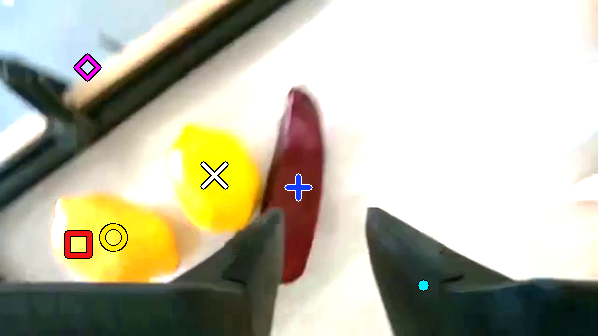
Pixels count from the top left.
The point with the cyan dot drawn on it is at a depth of 2.6 in.
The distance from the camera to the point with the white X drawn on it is 6.7 in.
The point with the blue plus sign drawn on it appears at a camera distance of 7.3 in.
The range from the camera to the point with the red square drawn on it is 6.4 in.
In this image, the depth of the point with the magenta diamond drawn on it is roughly 8.2 in.
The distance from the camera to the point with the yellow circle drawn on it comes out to 6.6 in.
